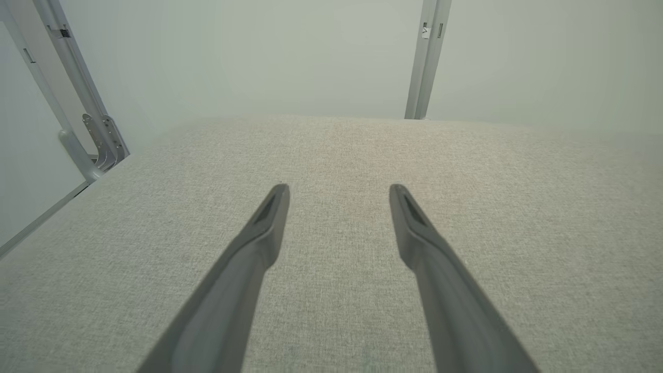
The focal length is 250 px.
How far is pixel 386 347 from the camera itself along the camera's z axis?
0.16 metres

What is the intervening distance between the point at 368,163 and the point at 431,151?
3.79 inches

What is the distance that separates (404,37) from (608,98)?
26.39 inches

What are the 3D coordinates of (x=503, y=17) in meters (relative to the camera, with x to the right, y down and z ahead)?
(0.435, -0.408, 0.640)

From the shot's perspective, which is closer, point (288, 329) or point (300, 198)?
point (288, 329)

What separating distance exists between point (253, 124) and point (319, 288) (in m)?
0.33

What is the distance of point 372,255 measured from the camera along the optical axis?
212 millimetres

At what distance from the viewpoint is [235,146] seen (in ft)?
1.19

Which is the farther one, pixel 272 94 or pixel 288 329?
pixel 272 94

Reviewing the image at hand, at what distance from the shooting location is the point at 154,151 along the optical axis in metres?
0.37

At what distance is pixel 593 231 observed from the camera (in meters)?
0.23

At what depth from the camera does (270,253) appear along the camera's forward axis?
0.268 ft

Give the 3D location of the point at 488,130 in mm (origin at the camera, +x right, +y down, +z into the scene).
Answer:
(259, -75, 423)

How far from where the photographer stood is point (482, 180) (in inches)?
11.49

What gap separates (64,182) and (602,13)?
153.0 cm

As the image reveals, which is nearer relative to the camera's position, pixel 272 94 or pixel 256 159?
pixel 256 159

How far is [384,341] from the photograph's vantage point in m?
0.16

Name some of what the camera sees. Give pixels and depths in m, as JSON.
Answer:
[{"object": "pale wall", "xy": [259, 61], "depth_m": 0.711}, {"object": "vertical grey metal post", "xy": [427, 61], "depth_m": 0.711}, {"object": "bracket", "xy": [105, 143], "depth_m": 0.828}]
